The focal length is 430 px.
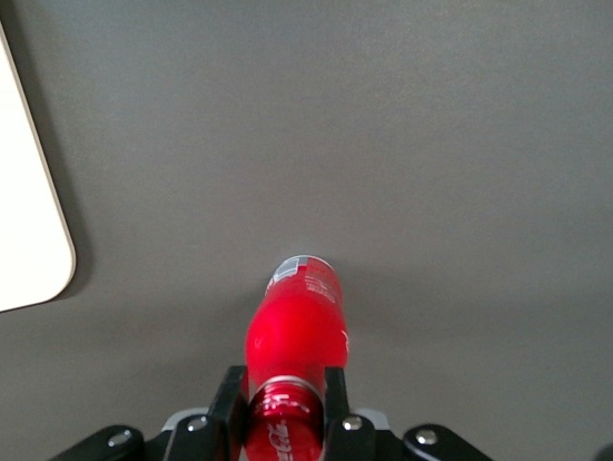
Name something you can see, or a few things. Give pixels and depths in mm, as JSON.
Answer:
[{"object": "bottle", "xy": [296, 327], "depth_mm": 188}, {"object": "red cap", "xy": [283, 438], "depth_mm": 134}]

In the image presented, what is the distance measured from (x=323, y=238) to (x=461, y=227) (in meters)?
0.10

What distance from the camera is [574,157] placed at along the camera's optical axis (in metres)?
0.29

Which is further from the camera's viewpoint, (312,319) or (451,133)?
(451,133)

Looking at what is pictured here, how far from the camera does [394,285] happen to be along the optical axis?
0.30 metres

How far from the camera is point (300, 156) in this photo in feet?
0.97

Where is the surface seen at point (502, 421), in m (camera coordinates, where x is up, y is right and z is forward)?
(-0.144, 0.148, 0.317)

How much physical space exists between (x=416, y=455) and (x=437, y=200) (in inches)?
8.81

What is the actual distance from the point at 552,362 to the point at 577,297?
51 mm

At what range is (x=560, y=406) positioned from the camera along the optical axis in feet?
1.03

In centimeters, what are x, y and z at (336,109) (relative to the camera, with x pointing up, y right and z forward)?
(8.1, 2.0, 29.0)

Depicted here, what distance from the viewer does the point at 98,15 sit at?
0.28 m

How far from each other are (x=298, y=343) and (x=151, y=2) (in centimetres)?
24.3

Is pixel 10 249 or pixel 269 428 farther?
pixel 10 249

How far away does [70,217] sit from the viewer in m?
0.30

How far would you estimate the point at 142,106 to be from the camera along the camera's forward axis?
0.29 meters

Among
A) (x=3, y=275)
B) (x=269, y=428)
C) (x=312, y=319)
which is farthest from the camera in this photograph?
(x=3, y=275)

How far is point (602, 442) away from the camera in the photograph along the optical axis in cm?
31.7
